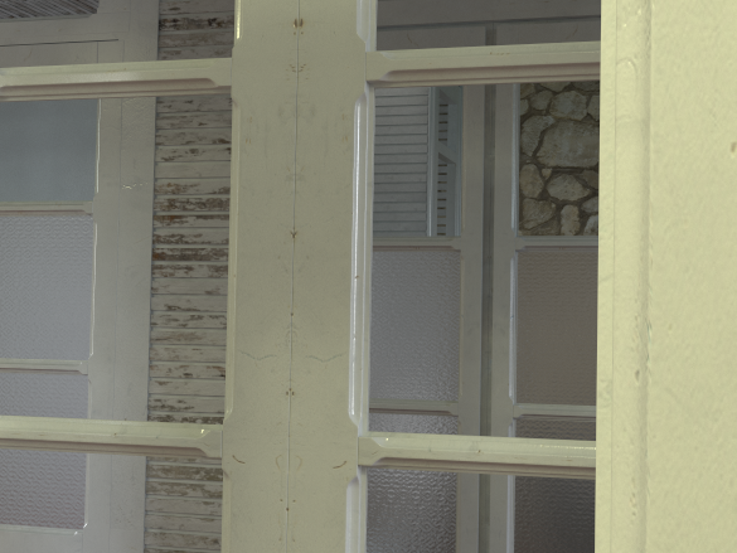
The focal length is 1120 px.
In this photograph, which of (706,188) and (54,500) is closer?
(706,188)

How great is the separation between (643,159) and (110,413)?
9.32 feet

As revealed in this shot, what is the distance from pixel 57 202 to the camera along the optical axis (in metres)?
3.14

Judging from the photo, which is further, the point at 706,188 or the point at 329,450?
the point at 329,450

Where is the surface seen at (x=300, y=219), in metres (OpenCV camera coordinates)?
(-0.08, -0.07, 1.29)

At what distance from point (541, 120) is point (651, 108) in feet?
8.04

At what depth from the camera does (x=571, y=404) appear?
2.69 metres

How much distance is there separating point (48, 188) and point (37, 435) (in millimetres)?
1886

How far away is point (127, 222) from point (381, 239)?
0.72 metres

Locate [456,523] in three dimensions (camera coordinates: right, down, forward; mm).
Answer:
(220, 614, 2764)

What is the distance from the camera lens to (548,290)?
272 centimetres

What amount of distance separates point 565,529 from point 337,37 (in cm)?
173

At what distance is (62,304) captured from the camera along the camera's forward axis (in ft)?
10.2

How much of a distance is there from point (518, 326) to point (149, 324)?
39.3 inches

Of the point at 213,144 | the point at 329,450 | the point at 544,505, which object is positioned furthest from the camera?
the point at 213,144

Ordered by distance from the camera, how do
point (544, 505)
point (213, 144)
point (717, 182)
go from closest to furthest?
point (717, 182), point (544, 505), point (213, 144)

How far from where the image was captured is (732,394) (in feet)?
1.09

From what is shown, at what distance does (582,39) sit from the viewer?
107 inches

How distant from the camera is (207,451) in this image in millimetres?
1312

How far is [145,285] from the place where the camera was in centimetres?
303

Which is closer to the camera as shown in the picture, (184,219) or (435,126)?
(435,126)

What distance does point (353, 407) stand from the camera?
127cm

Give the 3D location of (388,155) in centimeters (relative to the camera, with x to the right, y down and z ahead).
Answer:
(5, -31, 286)
